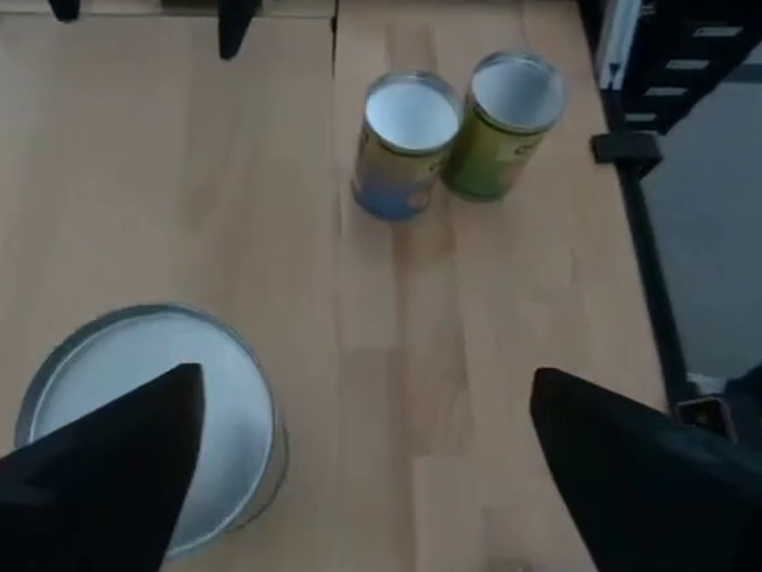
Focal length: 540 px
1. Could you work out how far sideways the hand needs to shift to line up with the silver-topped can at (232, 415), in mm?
38 left
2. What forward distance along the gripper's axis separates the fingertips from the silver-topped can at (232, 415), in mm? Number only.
33
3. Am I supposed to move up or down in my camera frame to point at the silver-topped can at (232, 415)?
down
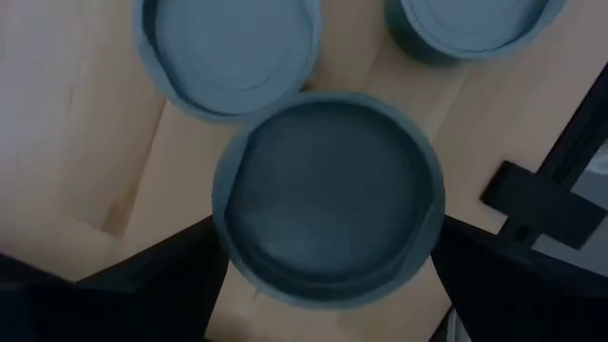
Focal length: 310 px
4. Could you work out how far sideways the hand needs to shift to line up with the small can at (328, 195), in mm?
3 left
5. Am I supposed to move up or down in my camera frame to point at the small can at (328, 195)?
up
